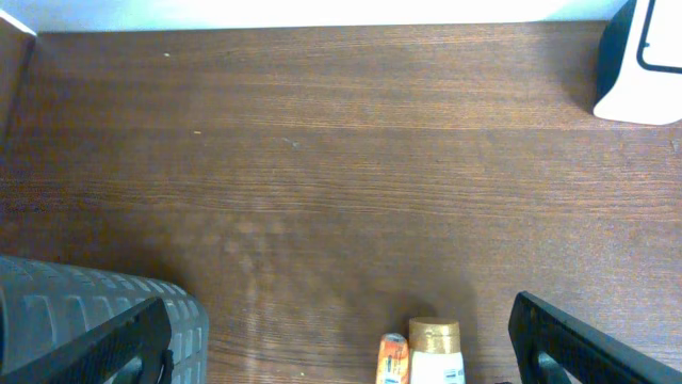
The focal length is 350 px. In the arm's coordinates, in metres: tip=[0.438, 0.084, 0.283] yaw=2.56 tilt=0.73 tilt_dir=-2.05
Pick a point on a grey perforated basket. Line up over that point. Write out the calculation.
Grey perforated basket: at (60, 299)
Going straight down, the gripper lands at: (363, 296)
Error right in the image ~ -0.152 m
Error up in the image ~ 0.000 m
Image right, in the arm's axes = (cos(yaw), sin(yaw)) = (cos(2.56), sin(2.56)) = (-0.836, 0.549)
Image up, in the arm's axes = (-sin(yaw), cos(yaw)) = (-0.549, -0.836)
Move = error right * image right + error up * image up = -0.152 * (-0.836, 0.549) + 0.000 * (-0.549, -0.836) = (0.127, -0.083) m
New position = tip + move = (0.438, 0.084) + (0.127, -0.083) = (0.565, 0.001) m
Length of the move = sqrt(0.127**2 + (-0.083)**2) = 0.152 m
Lined up before the move (within 0.02 m)? 0.152 >= 0.02, so no
